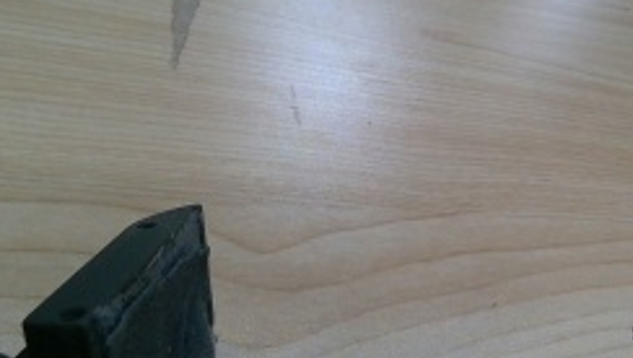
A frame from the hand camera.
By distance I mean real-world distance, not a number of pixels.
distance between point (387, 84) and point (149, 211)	94mm.
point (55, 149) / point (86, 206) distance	19mm.
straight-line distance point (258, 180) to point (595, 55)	181mm.
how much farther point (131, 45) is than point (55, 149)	33mm.
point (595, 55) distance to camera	248mm.
